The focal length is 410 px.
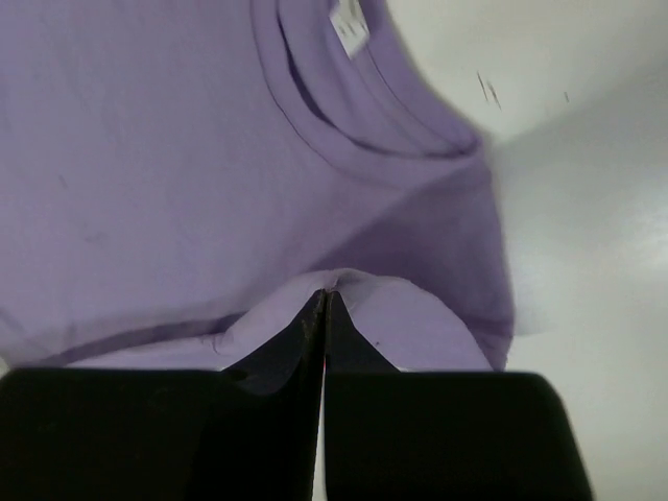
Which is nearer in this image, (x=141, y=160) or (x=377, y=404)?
(x=377, y=404)

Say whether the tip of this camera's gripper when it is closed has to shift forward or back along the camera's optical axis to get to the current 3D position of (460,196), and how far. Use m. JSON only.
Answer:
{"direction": "forward", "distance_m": 0.095}

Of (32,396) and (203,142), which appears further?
(203,142)

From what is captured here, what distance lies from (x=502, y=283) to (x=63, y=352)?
0.499m

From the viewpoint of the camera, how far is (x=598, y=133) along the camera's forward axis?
207 mm

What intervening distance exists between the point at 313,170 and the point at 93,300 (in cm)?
29.8

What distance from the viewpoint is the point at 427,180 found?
9.74 inches

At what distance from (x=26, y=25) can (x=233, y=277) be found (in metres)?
0.249

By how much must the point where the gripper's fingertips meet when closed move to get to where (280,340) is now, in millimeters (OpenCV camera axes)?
(-9, 3, -51)

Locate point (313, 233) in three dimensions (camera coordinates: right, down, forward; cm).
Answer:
(-2.1, -1.0, 29.1)

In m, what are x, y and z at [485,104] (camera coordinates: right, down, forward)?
(0.077, -0.078, 0.221)

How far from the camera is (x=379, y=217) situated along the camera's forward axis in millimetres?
268

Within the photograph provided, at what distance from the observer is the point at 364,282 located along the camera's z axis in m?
0.248

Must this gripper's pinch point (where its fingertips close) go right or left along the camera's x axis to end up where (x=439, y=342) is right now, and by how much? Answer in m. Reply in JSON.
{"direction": "right", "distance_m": 0.066}

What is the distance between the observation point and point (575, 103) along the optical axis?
0.206 meters

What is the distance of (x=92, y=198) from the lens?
0.359 m

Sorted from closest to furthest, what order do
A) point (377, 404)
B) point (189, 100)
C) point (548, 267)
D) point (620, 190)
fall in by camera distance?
point (377, 404) → point (620, 190) → point (548, 267) → point (189, 100)

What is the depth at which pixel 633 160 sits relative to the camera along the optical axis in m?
0.207

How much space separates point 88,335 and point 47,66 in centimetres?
27.7

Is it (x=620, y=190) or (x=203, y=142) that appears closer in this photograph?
(x=620, y=190)

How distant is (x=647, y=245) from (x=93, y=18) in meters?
0.386

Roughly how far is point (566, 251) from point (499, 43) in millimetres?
120

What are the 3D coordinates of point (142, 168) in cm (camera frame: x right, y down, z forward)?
(-16.0, -6.3, 32.5)

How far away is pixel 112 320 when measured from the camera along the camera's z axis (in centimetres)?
42.1

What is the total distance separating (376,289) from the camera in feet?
0.804

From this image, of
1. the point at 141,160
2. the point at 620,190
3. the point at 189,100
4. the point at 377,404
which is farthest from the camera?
the point at 141,160

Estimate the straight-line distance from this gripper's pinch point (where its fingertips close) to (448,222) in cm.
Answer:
13.0
